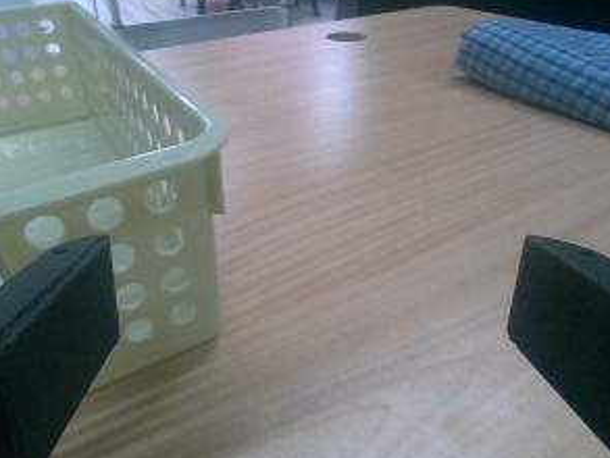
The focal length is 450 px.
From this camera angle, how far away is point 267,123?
34.4cm

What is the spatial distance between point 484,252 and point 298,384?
114 millimetres

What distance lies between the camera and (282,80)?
43.1 cm

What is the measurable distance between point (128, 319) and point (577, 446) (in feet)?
0.473

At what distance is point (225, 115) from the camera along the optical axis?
357 mm

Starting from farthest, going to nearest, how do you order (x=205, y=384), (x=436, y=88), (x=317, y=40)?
1. (x=317, y=40)
2. (x=436, y=88)
3. (x=205, y=384)

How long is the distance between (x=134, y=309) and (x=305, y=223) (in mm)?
115

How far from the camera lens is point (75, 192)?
9.8cm

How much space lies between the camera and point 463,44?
400 millimetres

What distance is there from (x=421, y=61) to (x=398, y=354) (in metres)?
0.387

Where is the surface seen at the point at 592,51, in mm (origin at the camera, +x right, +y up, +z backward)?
(221, 137, -365)

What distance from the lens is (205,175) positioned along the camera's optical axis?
0.125m

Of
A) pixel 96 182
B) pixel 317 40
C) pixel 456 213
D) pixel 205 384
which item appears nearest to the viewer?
pixel 96 182

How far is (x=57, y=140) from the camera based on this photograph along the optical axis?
12.38 inches

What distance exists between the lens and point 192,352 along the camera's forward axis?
0.549 ft

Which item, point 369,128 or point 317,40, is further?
point 317,40

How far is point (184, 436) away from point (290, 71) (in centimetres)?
38.2

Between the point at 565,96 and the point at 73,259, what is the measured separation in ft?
1.192

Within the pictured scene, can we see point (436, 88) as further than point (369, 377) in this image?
Yes

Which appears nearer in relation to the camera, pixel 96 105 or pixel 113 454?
pixel 113 454

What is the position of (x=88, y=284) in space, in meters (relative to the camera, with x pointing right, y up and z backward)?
(-0.040, -0.010, -0.081)

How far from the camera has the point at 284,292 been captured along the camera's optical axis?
0.195 m

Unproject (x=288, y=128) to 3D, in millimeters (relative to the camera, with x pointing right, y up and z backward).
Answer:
(-13, 75, -337)
